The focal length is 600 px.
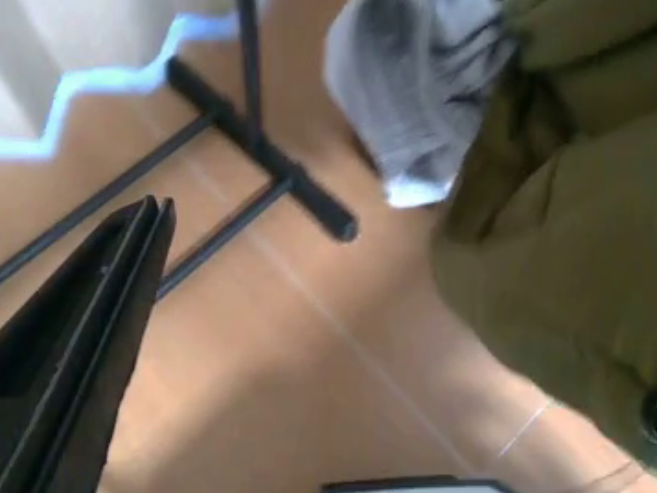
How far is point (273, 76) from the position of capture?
967 millimetres

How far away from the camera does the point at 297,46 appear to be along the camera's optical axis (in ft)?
3.26

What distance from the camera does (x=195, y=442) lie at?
0.74 metres

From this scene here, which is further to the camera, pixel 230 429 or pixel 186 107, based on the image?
pixel 186 107

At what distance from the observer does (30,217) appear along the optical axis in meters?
0.85

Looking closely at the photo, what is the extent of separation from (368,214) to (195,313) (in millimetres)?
284

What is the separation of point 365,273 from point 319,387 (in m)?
0.17

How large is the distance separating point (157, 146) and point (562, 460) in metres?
0.72

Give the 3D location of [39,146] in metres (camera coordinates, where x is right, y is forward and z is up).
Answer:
(-0.424, 0.881, 0.148)

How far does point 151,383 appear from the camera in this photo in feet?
2.52

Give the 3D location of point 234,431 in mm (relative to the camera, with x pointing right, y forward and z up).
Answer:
(-117, 752, -231)

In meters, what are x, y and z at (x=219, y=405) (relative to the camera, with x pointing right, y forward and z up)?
(-0.137, 0.763, -0.201)

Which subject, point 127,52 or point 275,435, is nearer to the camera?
point 275,435

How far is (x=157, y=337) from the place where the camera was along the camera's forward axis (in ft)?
2.59

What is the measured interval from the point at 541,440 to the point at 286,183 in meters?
0.50

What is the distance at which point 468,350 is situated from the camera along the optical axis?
0.81 meters

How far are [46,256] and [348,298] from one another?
0.42m

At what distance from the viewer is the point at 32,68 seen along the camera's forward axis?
81.6 cm

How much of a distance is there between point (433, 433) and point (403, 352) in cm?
11.0

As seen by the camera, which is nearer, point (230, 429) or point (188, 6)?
point (230, 429)

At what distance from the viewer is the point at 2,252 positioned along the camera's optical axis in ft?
2.71
